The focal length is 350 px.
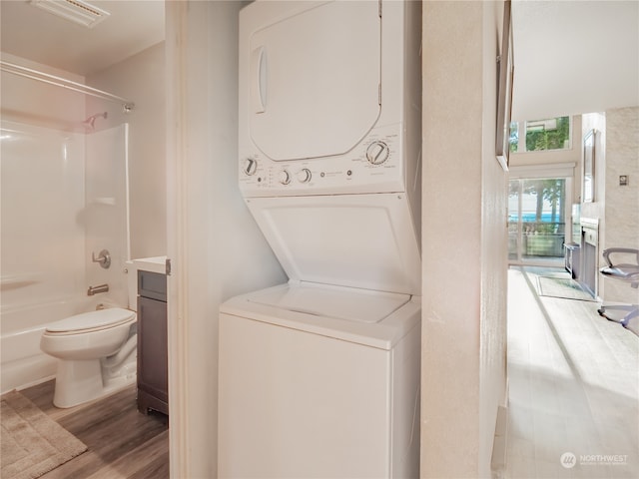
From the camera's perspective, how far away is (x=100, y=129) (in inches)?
122

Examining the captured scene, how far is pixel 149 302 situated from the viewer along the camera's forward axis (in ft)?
6.59

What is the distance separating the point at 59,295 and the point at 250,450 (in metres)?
2.80

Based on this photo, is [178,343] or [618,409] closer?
[178,343]

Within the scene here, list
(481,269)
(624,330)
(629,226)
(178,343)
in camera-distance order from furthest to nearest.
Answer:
1. (629,226)
2. (624,330)
3. (178,343)
4. (481,269)

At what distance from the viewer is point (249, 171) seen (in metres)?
1.29

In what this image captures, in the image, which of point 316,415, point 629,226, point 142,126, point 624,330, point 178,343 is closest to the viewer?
point 316,415

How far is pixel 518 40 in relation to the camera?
2.71m

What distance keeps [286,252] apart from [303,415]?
64cm

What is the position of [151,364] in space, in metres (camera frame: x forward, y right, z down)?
(2.01, -0.98, 0.73)

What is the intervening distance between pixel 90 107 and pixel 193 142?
269 centimetres

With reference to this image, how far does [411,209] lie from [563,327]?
358 cm

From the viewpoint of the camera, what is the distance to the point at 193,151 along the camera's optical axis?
1268 mm

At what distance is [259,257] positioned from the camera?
5.06 ft

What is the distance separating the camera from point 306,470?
1055mm

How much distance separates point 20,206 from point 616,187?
21.8ft

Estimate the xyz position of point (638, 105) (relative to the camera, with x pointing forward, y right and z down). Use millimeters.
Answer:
(4445, 4107, -1729)

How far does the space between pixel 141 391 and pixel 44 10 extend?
2433 millimetres

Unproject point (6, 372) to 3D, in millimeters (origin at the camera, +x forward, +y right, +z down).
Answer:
(2412, -2187, 931)

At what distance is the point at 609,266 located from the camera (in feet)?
12.8

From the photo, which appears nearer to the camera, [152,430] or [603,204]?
[152,430]

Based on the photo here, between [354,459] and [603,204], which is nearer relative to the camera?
[354,459]

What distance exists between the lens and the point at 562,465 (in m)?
1.63
